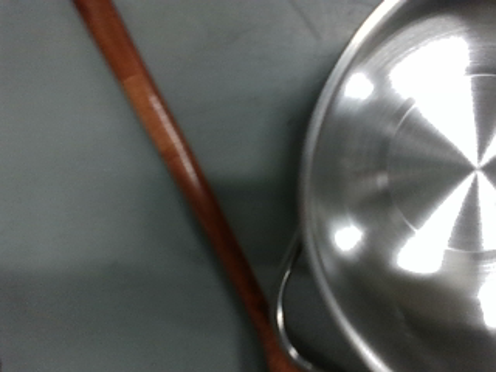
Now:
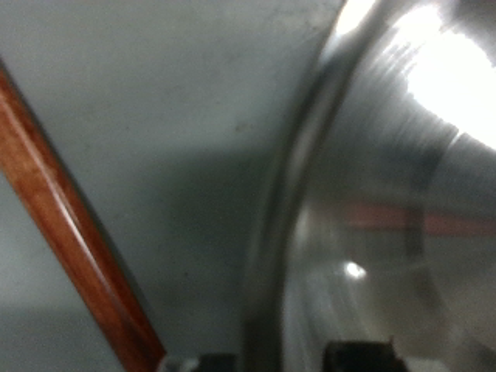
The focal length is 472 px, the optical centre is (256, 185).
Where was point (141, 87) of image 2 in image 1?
[233, 97]
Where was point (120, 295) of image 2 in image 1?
[218, 218]
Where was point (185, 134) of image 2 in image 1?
[257, 125]
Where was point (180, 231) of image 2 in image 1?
[252, 183]
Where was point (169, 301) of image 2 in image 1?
[244, 225]
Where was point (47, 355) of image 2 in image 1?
[166, 259]
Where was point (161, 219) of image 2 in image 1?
[241, 175]
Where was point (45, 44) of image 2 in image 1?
[177, 71]
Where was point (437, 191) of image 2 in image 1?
[403, 160]
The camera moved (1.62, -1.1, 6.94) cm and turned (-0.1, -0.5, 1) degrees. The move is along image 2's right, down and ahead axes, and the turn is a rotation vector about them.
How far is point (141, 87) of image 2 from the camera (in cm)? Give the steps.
Same point in image 1: (233, 97)
Lens distortion: small
With the camera's turn undone = (233, 97) rotated by (0.1, 0.5, -1) degrees = (236, 97)
Disparity in x = 236 - 141 = 95 px
Pixels from centre = 236 - 256 = -20 px
Depth = (focal length · move right - pixels from centre · move ahead) / disparity = (472 · 1.62 - (-20) · 6.94) / 95 = (764.64 - (-138.8)) / 95 = 903.44 / 95 = 9.5 cm
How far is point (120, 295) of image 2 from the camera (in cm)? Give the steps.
Same point in image 1: (218, 218)
Lens distortion: small
With the camera's turn undone = (218, 218) rotated by (0.1, 0.5, -1) degrees = (223, 218)
Disparity in x = 223 - 120 = 103 px
Pixels from centre = 223 - 256 = -33 px
Depth = (focal length · move right - pixels from centre · move ahead) / disparity = (472 · 1.62 - (-33) · 6.94) / 103 = (764.64 - (-229.02)) / 103 = 993.66 / 103 = 9.6 cm
